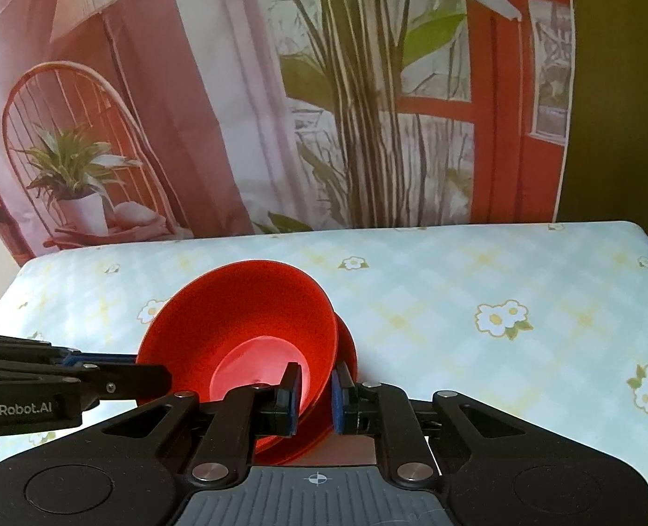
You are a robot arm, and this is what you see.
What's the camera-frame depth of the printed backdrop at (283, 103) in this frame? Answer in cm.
about 34.6 cm
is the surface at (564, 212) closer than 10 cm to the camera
no
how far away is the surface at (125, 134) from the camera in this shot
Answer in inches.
about 15.8 in
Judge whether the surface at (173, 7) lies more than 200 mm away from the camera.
yes
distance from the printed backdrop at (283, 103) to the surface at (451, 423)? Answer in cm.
about 35.3 cm
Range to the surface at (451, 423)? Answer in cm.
about 7.1 cm
